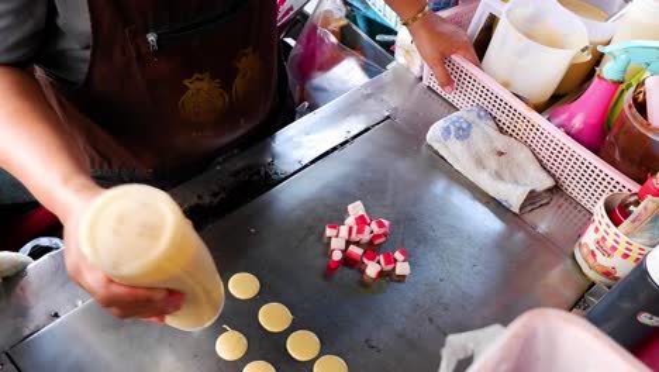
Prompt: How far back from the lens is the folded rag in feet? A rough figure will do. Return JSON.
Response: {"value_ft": 5}

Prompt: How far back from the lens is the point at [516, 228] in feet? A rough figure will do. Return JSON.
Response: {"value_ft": 4}

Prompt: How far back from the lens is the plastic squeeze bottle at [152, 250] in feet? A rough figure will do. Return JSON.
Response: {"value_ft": 3}

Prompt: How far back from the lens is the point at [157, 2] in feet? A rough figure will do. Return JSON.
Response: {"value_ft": 4}

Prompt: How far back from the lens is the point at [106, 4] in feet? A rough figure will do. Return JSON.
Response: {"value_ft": 4}

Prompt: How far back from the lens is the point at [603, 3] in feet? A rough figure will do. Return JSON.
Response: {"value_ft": 5}

